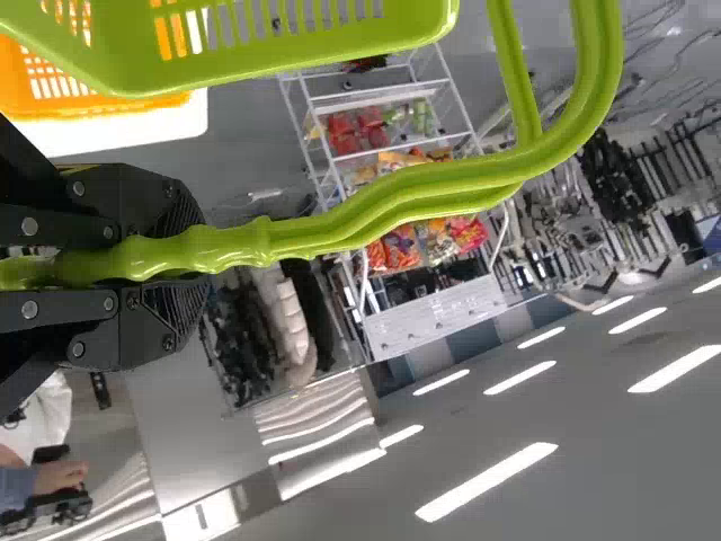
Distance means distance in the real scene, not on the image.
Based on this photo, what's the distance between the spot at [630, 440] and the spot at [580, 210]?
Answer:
Roughly 1751 millimeters in a straight line.
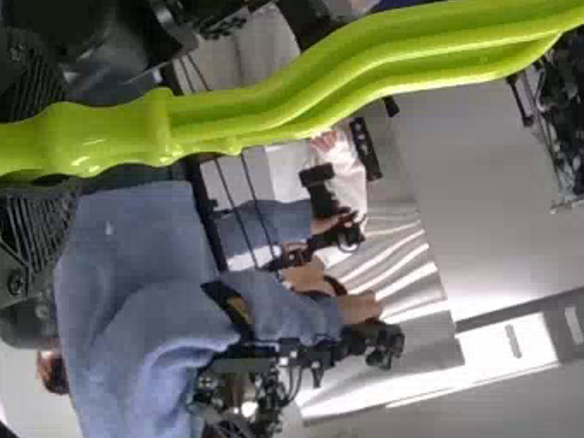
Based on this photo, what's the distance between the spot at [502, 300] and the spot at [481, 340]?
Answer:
Roughly 1065 millimeters in a straight line.
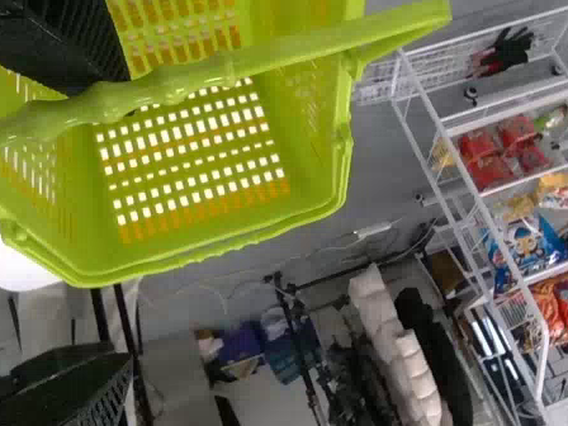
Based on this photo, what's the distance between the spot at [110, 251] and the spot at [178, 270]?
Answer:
Roughly 2506 millimeters in a straight line.
